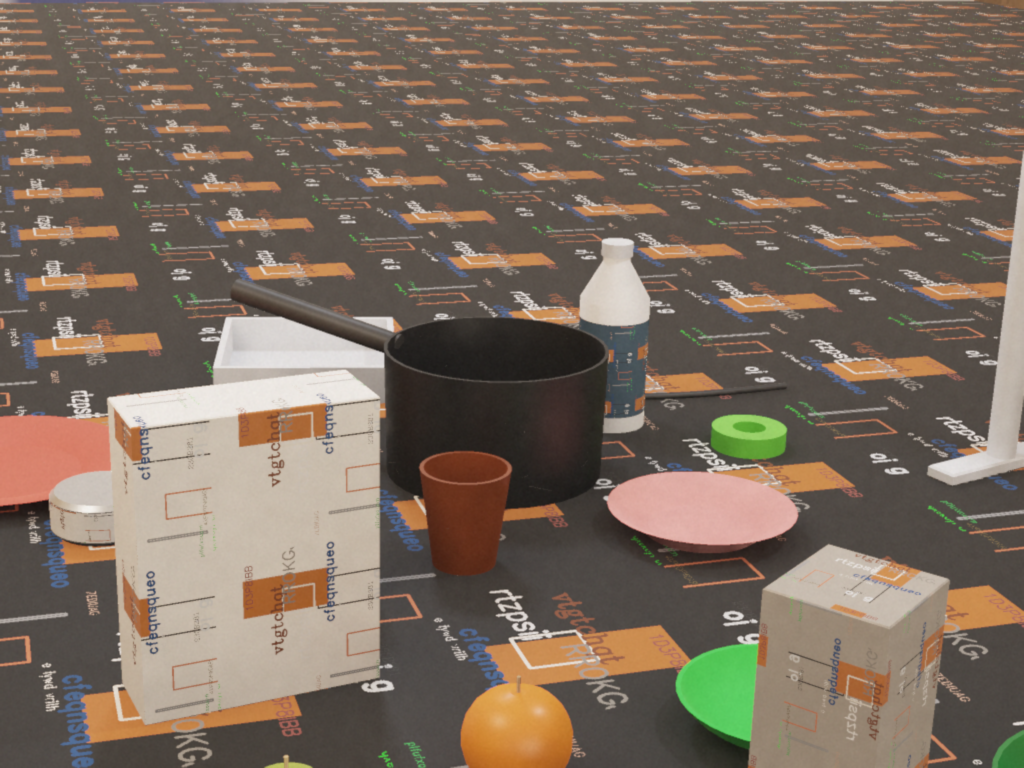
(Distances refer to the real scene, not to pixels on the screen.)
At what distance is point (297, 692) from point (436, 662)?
10.3 cm

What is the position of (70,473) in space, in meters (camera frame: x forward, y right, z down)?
(1.456, -0.388, 0.079)

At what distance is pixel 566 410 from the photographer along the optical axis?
140.6cm

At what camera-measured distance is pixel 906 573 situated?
84.4 cm

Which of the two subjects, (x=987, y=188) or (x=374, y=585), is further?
(x=987, y=188)

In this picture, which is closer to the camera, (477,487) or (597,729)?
(597,729)

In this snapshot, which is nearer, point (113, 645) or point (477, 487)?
point (113, 645)

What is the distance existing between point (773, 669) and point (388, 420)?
68.2cm

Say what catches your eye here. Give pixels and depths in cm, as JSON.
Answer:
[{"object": "pot", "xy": [476, 412], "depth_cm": 138.6}, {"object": "cup", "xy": [464, 509], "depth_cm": 126.0}]

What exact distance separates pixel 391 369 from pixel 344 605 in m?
0.372

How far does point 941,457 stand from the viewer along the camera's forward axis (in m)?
1.564

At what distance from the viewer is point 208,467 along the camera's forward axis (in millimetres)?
1024

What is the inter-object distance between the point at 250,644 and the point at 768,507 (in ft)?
1.669

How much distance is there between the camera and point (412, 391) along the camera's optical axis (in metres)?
1.410

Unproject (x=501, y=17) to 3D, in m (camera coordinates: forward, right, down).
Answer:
(5.293, -0.034, -1.171)

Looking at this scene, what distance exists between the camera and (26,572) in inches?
50.02

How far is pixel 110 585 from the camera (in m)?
1.253

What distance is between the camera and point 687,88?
3872mm
